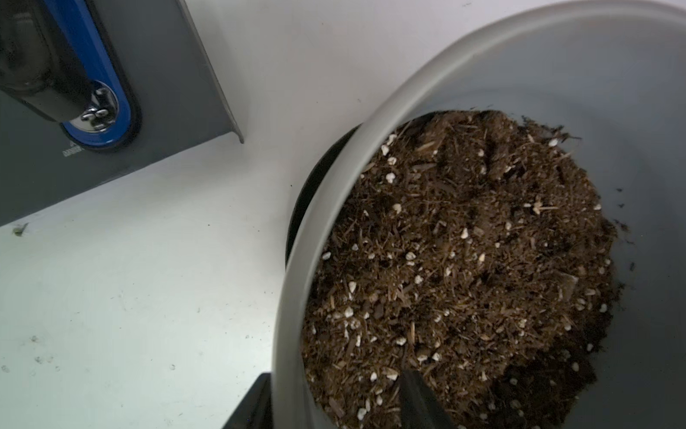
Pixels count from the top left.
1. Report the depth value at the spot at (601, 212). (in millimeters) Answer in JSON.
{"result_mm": 156}
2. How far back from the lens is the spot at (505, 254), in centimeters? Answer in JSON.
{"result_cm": 15.5}
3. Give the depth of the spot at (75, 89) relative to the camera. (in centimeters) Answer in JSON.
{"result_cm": 13.7}
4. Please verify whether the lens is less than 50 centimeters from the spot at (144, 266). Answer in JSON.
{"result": true}
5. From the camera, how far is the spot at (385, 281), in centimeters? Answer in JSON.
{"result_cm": 15.1}
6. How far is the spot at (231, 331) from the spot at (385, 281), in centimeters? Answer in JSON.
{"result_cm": 14.7}
